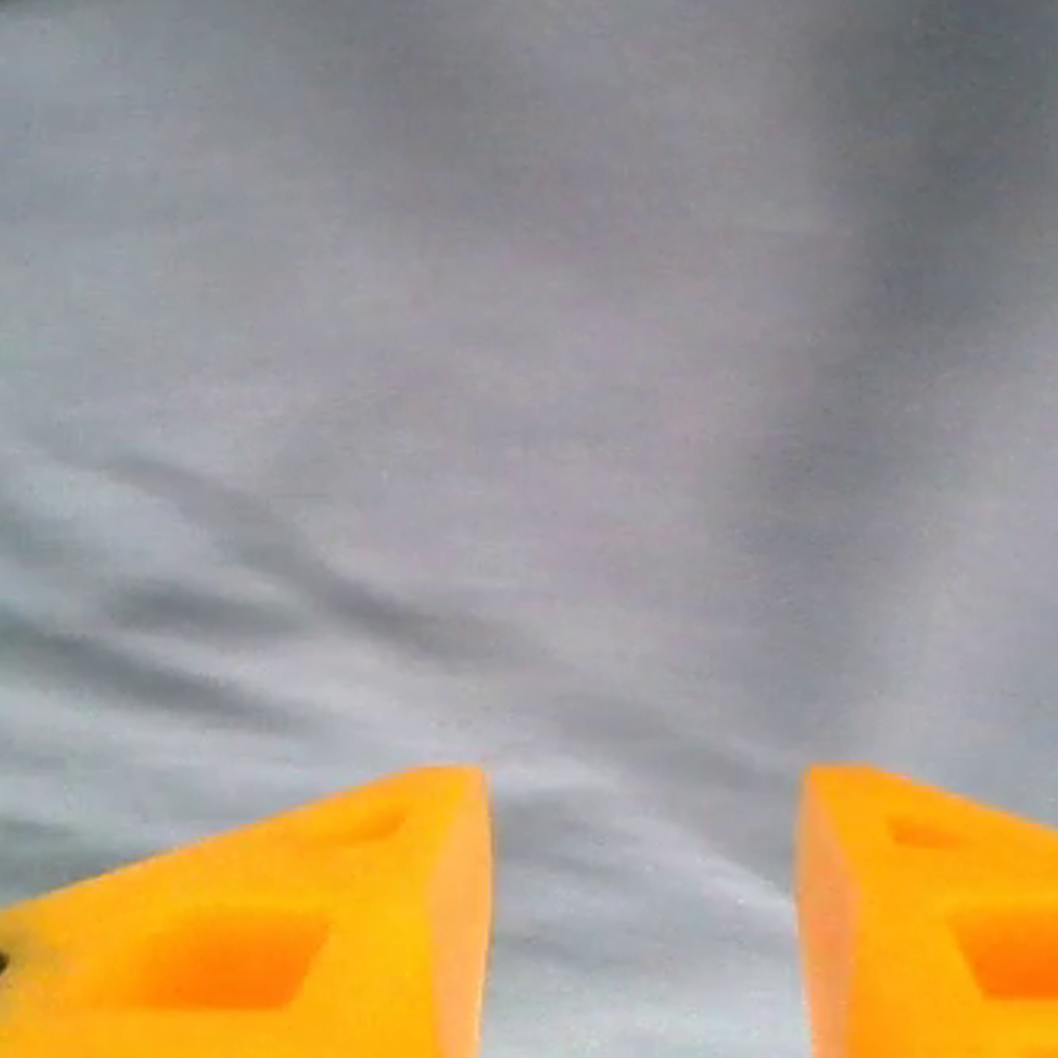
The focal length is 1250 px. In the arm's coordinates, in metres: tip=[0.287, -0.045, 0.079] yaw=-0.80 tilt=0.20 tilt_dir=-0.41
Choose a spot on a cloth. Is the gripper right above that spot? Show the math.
Cloth: pixel (641, 210)
Spot straight below the gripper: (545, 468)
Gap right in the picture: about 0.012 m
Gap up in the picture: about 0.032 m
Picture right, in the arm's axes = (cos(yaw), sin(yaw)) = (cos(-0.80), sin(-0.80)) = (0.697, -0.717)
Picture up, in the arm's axes = (-sin(yaw), cos(yaw)) = (0.717, 0.697)
Move = gap right * picture right + gap up * picture up = 0.012 * (0.697, -0.717) + 0.032 * (0.717, 0.697) = (0.031, 0.014) m
Goal = tip + move = (0.287, -0.045) + (0.031, 0.014) = (0.318, -0.031) m
Length of the move = sqrt(0.031^2 + 0.014^2) = 0.034 m
Lined up (within 0.02 m)? 0.034 >= 0.02, so no
